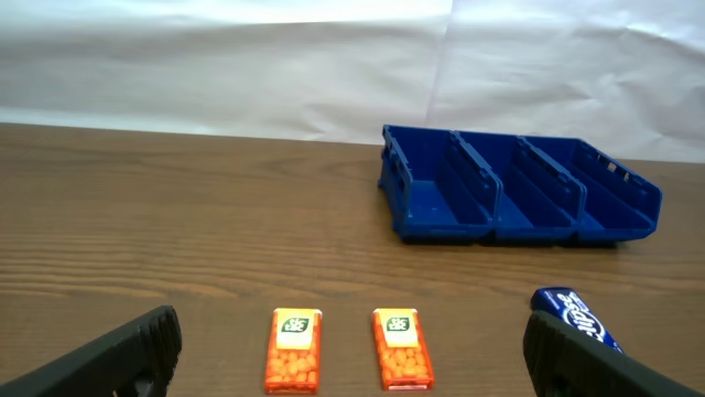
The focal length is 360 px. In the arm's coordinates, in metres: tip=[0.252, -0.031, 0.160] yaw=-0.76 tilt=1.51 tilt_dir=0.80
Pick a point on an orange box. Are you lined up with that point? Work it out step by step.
Orange box: at (292, 376)
Spot straight below the gripper: below the picture
Gap right in the picture ≈ -0.024 m
Gap up in the picture ≈ 0.082 m
Picture right, in the arm's axes = (cos(yaw), sin(yaw)) = (cos(-0.76), sin(-0.76)) = (0.725, -0.689)
Picture up, in the arm's axes = (-sin(yaw), cos(yaw)) = (0.689, 0.725)
Move = gap right × picture right + gap up × picture up = -0.024 × (0.725, -0.689) + 0.082 × (0.689, 0.725) = (0.039, 0.076) m
Goal = tip + move = (0.252, -0.031) + (0.039, 0.076) = (0.291, 0.045) m
Length of the move = √(0.039² + 0.076²) = 0.085 m
Lined up (within 0.02 m)? 0.085 ≥ 0.02, so no
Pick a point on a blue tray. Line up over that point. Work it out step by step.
Blue tray: at (476, 185)
Spot straight below the gripper: below the picture
Gap right in the picture ≈ 0.144 m
Gap up in the picture ≈ 0.304 m
Picture right, in the arm's axes = (cos(yaw), sin(yaw)) = (cos(-0.76), sin(-0.76)) = (0.725, -0.689)
Picture up, in the arm's axes = (-sin(yaw), cos(yaw)) = (0.689, 0.725)
Move = gap right × picture right + gap up × picture up = 0.144 × (0.725, -0.689) + 0.304 × (0.689, 0.725) = (0.314, 0.121) m
Goal = tip + move = (0.252, -0.031) + (0.314, 0.121) = (0.566, 0.090) m
Length of the move = √(0.314² + 0.121²) = 0.337 m
Lined up before moving (within 0.02 m)? 0.337 ≥ 0.02, so no
